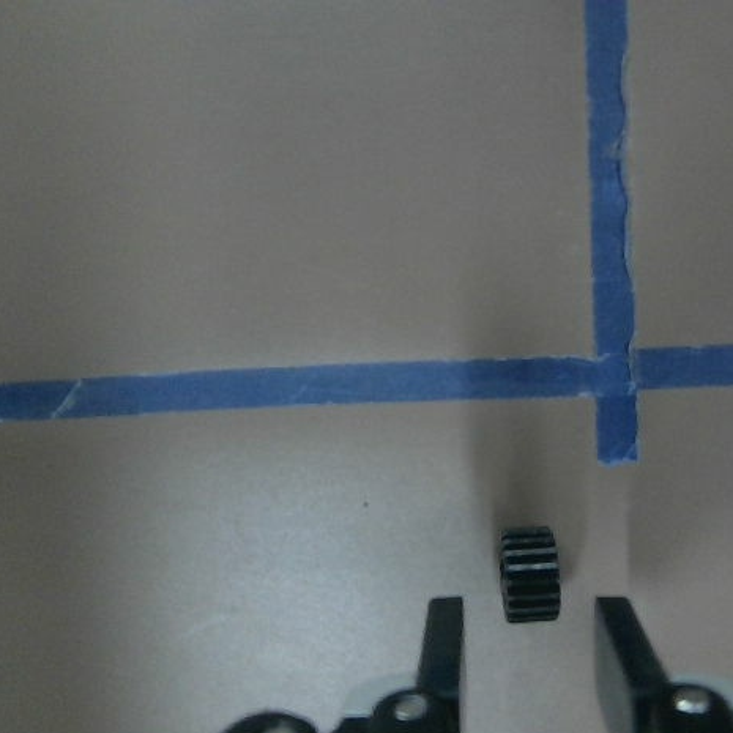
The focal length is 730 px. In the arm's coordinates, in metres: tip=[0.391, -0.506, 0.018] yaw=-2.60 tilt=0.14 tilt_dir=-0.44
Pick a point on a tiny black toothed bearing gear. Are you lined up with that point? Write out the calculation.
Tiny black toothed bearing gear: pixel (532, 571)
Where the gripper would land: (528, 627)
Gap right in the picture: about 0.001 m
Gap up in the picture: about 0.013 m
Picture right, in the arm's axes = (cos(yaw), sin(yaw)) = (cos(-2.60), sin(-2.60)) = (-0.857, -0.516)
Picture up, in the arm's axes = (-sin(yaw), cos(yaw)) = (0.516, -0.857)
Move = gap right * picture right + gap up * picture up = 0.001 * (-0.857, -0.516) + 0.013 * (0.516, -0.857) = (0.006, -0.012) m
New position = tip + move = (0.391, -0.506) + (0.006, -0.012) = (0.397, -0.518) m
Distance to move = sqrt(0.006^2 + (-0.012)^2) = 0.013 m
Lined up (within 0.02 m)? 0.013 < 0.02, so yes
